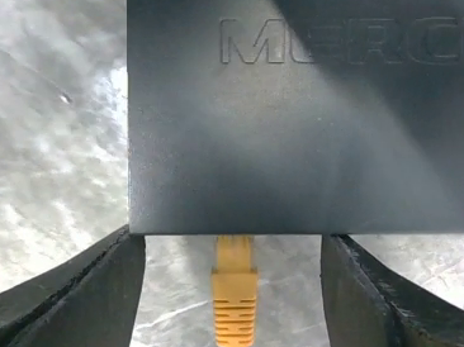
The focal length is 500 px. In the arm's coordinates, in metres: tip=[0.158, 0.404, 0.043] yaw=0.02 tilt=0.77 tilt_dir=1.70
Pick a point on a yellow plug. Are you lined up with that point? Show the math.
Yellow plug: at (233, 274)
Spot straight below the gripper: (229, 237)
Error right in the image ≈ 0.000 m
Error up in the image ≈ -0.014 m
Image right, in the arm's axes = (cos(yaw), sin(yaw)) = (cos(0.02), sin(0.02)) = (1.000, 0.020)
Image up, in the arm's axes = (-sin(yaw), cos(yaw)) = (-0.020, 1.000)
Move = error right * image right + error up * image up = 0.000 * (1.000, 0.020) + (-0.014) * (-0.020, 1.000) = (0.000, -0.014) m
Target = tip + move = (0.158, 0.404) + (0.000, -0.014) = (0.158, 0.390) m
Distance to move = sqrt(0.000^2 + (-0.014)^2) = 0.014 m
Lined up (within 0.02 m)? 0.014 < 0.02, so yes
